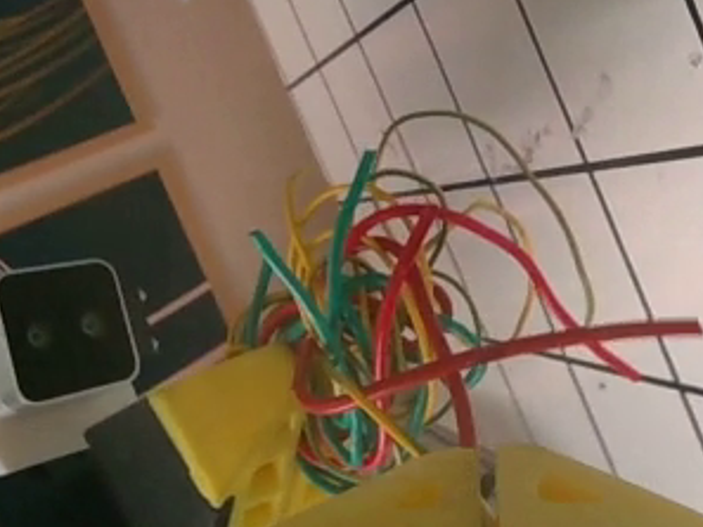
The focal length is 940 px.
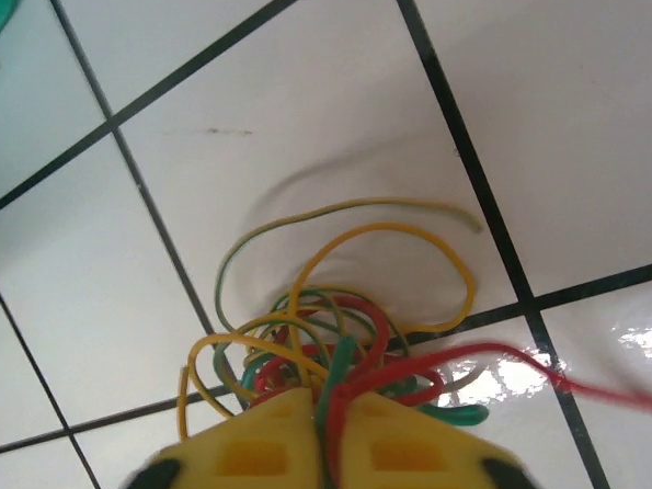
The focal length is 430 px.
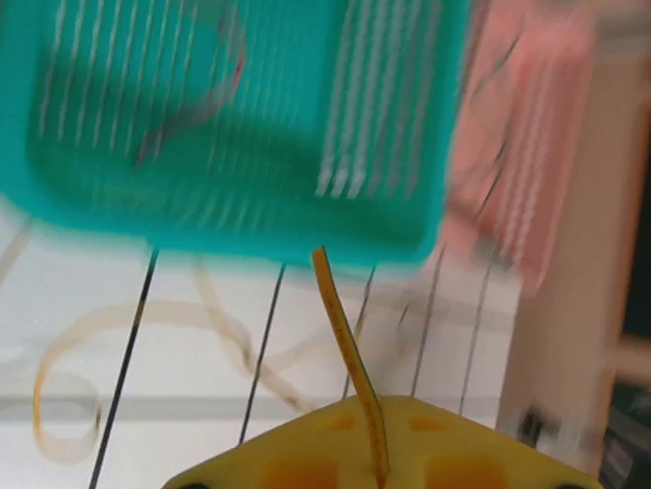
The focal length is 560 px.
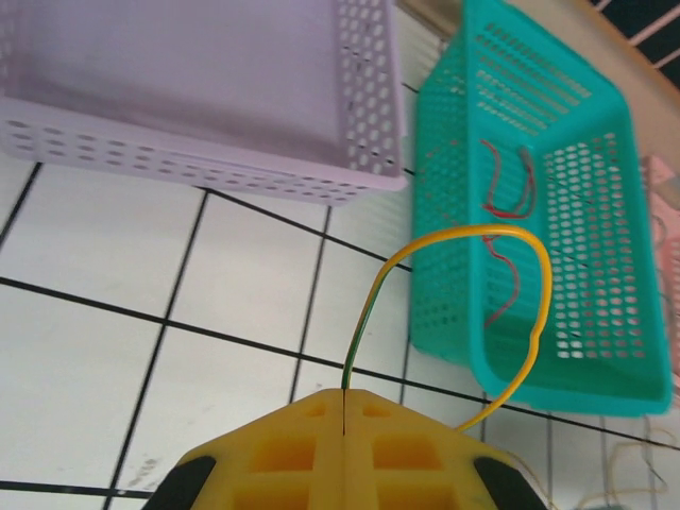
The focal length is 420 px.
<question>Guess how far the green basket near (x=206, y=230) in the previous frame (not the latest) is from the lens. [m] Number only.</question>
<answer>0.244</answer>
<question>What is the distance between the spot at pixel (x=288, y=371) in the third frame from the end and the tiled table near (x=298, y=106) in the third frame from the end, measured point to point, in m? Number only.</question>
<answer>0.077</answer>
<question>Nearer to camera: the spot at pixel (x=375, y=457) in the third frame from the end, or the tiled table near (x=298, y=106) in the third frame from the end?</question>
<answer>spot at pixel (x=375, y=457) in the third frame from the end</answer>
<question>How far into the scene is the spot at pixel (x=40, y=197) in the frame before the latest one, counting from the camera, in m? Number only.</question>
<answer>0.197</answer>
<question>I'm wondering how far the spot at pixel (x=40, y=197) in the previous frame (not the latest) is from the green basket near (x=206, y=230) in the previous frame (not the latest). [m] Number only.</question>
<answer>0.066</answer>
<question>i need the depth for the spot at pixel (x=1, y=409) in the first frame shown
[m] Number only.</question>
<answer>0.302</answer>
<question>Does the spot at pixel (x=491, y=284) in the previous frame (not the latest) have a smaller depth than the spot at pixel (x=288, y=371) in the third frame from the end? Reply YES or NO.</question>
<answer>NO.</answer>
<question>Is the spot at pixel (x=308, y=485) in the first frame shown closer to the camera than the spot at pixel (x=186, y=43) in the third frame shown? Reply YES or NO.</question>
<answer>YES.</answer>
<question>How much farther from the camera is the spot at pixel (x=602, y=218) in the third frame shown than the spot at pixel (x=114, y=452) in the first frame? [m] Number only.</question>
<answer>0.435</answer>
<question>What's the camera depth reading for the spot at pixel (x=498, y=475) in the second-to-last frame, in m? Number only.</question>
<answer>0.069</answer>
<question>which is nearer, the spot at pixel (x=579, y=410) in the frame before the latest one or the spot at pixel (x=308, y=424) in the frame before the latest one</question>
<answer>spot at pixel (x=308, y=424) in the frame before the latest one</answer>
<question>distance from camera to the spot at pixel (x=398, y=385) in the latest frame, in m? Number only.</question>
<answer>0.355</answer>
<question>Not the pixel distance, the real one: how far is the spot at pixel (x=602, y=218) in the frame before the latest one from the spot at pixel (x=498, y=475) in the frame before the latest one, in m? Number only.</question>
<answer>0.716</answer>
